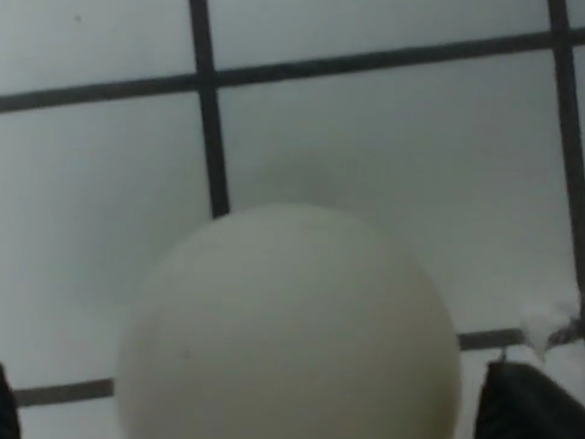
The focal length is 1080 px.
Q1. Work out how far the surface at 350,141 is from the camera's viewpoint. Give it in millimeters. Tell me briefly.
A1. Maybe 149 mm.

Q2. What is the distance between the camera and the surface at 67,387, in millimeters? Tell me briefly.
A2. Estimated at 148 mm.

Q3. What depth does the camera see the surface at 16,351 at, in millimeters? Tell me briefly.
A3. About 147 mm.

Q4. i need the depth for the surface at 470,265
Give it in millimeters. Tell me briefly.
A4. I'd estimate 151 mm.

